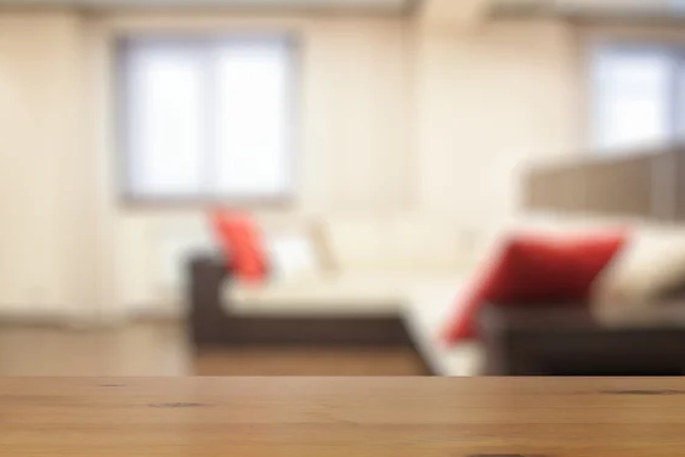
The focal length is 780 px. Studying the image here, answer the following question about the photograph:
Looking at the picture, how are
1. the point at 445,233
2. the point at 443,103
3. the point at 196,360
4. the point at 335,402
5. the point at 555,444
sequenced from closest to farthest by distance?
1. the point at 555,444
2. the point at 335,402
3. the point at 196,360
4. the point at 445,233
5. the point at 443,103

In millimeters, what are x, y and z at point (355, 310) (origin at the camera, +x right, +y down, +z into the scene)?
(64, 414, 3929)

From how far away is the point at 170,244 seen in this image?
5.99 m

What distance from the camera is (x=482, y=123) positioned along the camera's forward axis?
5971 millimetres

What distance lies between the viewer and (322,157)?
6.07 meters

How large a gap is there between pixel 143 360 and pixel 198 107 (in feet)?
8.09

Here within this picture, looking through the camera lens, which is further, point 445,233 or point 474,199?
point 474,199

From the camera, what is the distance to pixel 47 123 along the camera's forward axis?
591 centimetres

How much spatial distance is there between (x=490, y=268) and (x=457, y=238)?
312 cm

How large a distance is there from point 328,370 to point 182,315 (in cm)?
268

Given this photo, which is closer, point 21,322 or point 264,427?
point 264,427

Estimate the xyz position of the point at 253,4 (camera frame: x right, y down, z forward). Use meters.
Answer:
(-0.68, -1.70, 5.92)

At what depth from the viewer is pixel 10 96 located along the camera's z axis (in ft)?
19.5

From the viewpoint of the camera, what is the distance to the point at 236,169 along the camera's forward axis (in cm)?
621

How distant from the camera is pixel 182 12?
19.7 feet

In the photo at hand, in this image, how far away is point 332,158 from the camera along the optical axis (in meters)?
6.08

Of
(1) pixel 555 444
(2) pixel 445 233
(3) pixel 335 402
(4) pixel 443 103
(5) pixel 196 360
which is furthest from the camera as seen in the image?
(4) pixel 443 103

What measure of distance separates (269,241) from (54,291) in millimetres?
2232

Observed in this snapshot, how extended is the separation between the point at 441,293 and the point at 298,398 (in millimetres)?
3037

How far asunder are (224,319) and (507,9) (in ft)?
11.0

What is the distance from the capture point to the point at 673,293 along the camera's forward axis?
2.33 m

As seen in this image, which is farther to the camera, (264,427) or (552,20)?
(552,20)

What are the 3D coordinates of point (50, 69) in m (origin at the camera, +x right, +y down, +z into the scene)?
(-2.21, -1.20, 5.90)
